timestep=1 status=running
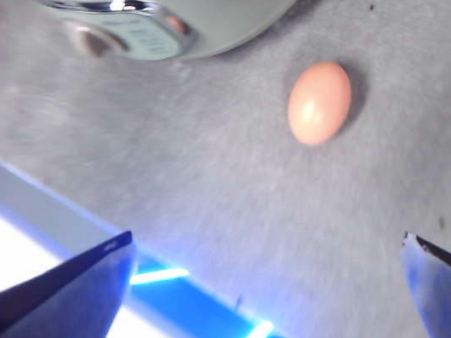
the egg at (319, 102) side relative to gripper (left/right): Right.
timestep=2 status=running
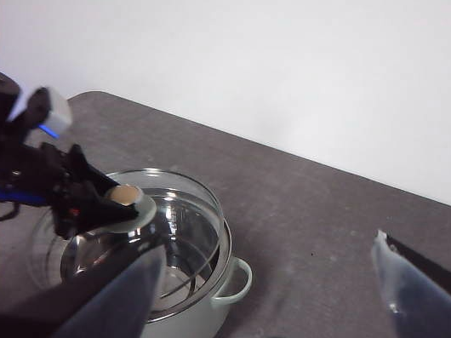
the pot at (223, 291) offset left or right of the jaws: 0.060m to the left.
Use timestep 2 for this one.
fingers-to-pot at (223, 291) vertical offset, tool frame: 0.254m down.
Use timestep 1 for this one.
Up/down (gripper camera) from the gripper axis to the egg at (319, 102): Up.
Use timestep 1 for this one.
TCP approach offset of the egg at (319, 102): 0.147m.
